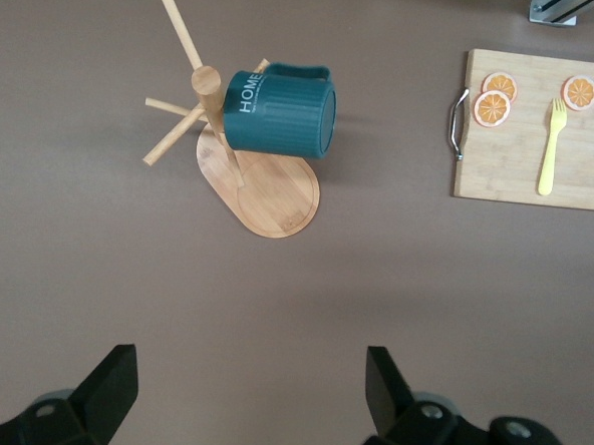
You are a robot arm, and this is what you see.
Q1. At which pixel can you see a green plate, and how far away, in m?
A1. Not in frame

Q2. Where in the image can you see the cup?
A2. (283, 113)

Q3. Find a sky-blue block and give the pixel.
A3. Sky-blue block not visible

